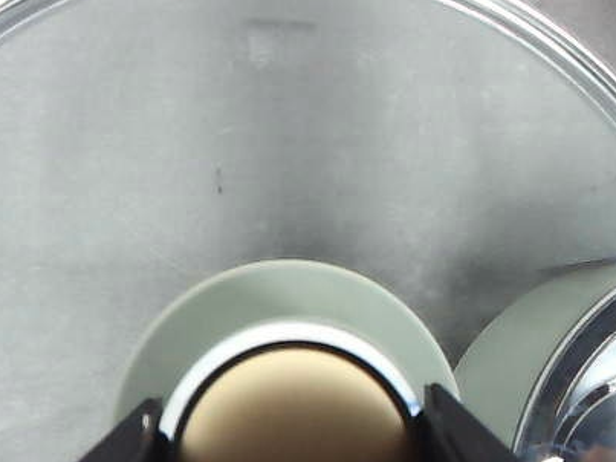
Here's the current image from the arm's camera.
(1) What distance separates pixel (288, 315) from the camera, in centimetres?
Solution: 12.0 centimetres.
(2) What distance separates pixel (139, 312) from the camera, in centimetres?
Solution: 40.7 centimetres.
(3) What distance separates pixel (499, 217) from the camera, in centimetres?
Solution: 43.3 centimetres.
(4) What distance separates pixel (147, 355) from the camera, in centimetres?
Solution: 13.5 centimetres.
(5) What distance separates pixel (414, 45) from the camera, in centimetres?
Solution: 45.5 centimetres.
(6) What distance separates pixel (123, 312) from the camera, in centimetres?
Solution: 40.7 centimetres.
